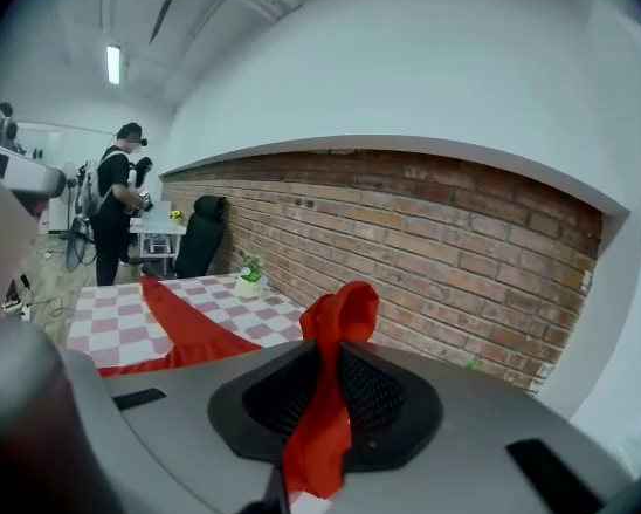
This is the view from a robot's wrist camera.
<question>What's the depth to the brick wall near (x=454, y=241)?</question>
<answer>Depth: 44.7 centimeters.</answer>
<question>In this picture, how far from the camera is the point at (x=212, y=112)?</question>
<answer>Estimated at 115.1 centimeters.</answer>
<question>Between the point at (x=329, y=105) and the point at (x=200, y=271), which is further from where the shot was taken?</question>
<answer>Looks like the point at (x=200, y=271).</answer>
